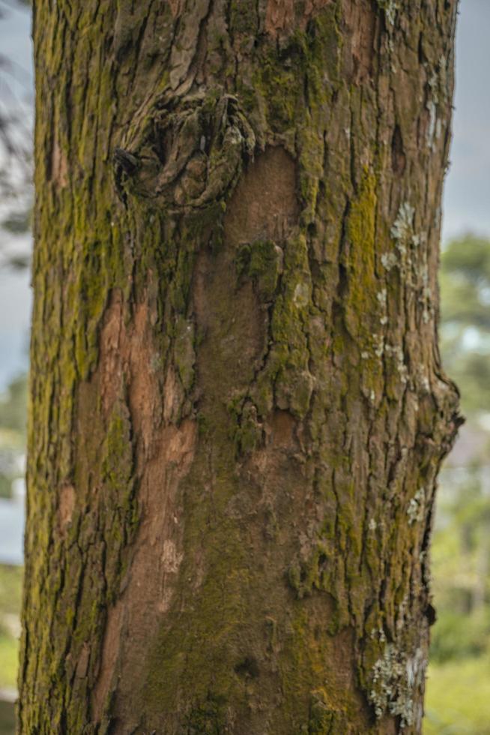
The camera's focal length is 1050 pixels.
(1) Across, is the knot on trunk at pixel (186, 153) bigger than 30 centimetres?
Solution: nope
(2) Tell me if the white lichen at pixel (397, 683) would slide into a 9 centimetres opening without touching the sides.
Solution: yep
